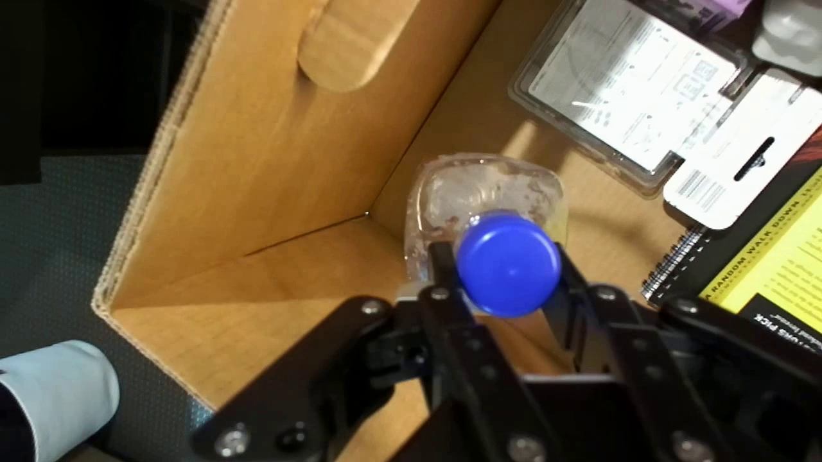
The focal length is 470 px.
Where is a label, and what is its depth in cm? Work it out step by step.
Pixel: (629, 77)
Edge pixels: (563, 34), (702, 125)
Span in the image = sqrt((702 - 563)^2 + (125 - 34)^2) = 166 px
Real span ≈ 10.8 cm
Distance = focal length * real span / span in the image = 470 * 10.8 / 166 = 30.6 cm
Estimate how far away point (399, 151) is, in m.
0.37
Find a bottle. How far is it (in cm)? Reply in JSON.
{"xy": [486, 199], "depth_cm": 17.2}
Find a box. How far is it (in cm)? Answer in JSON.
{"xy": [261, 235], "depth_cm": 24.8}
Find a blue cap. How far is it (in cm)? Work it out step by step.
Pixel: (509, 265)
Edge pixels: (457, 265), (560, 265)
Span in the image = 560 - 457 = 103 px
Real span ≈ 3.1 cm
Distance = focal length * real span / span in the image = 470 * 3.1 / 103 = 14.1 cm
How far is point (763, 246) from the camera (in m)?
0.30
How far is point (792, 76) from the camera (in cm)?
28.6
